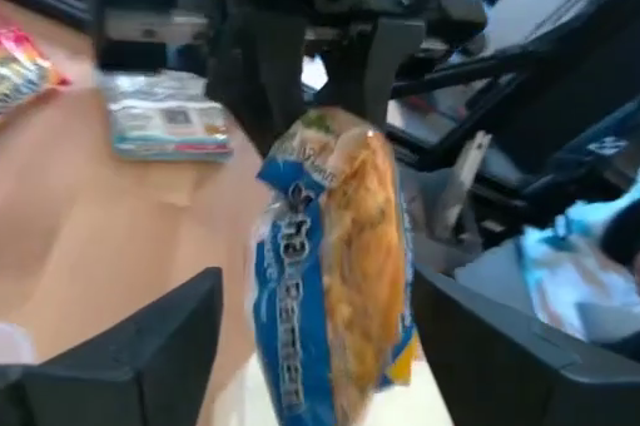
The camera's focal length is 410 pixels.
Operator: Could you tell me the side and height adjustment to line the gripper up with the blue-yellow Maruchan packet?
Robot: 0.9cm right, 2.6cm down
